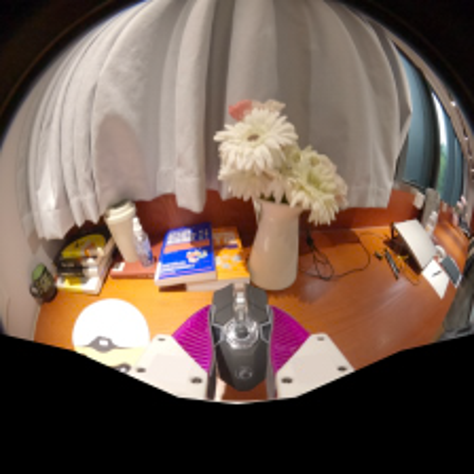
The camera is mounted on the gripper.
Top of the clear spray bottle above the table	0.148 m
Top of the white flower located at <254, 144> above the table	0.370 m
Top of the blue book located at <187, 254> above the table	0.062 m
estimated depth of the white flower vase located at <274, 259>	0.395 m
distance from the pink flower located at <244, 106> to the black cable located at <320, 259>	0.461 m
